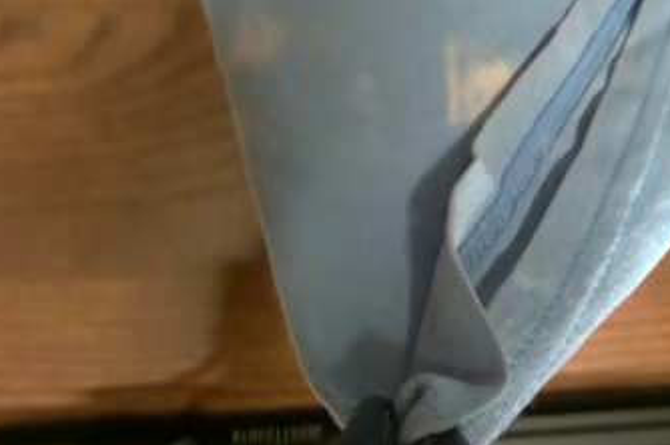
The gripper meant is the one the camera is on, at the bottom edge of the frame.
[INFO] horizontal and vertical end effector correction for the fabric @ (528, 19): Right: 5.2 cm, then up: 2.0 cm.
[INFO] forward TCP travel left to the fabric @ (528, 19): 21.1 cm.
